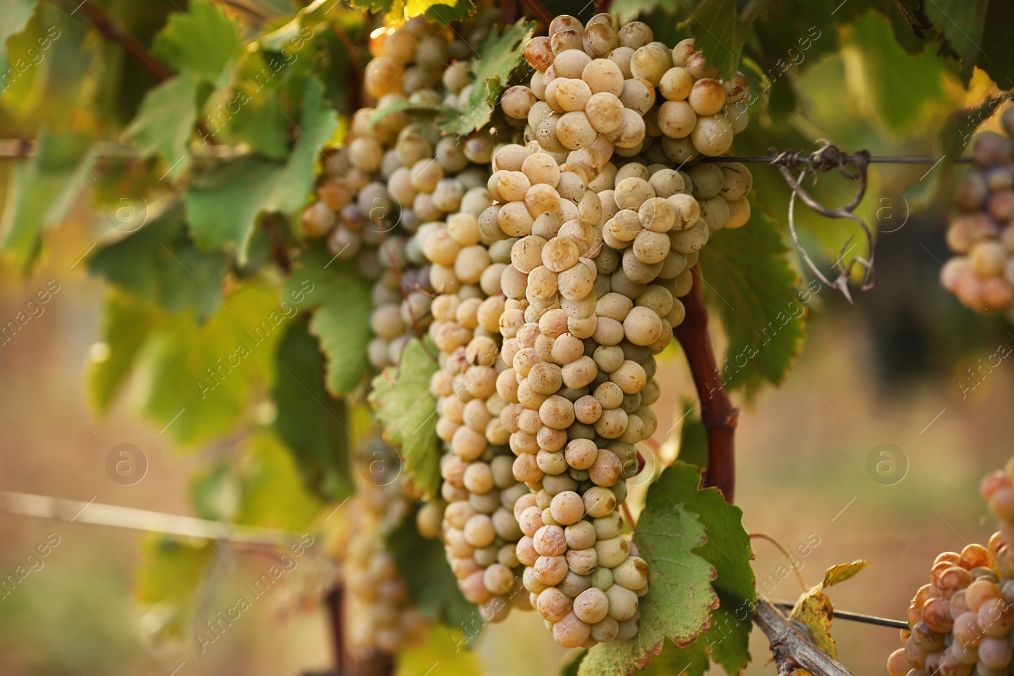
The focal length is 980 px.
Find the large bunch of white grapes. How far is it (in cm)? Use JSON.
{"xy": [601, 293], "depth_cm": 36.6}
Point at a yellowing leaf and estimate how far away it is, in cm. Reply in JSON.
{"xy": [410, 415], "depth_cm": 43.9}
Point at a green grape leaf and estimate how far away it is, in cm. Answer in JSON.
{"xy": [260, 182], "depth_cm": 50.2}
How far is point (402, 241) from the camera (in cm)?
45.8
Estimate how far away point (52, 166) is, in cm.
61.9
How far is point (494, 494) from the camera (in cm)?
41.1
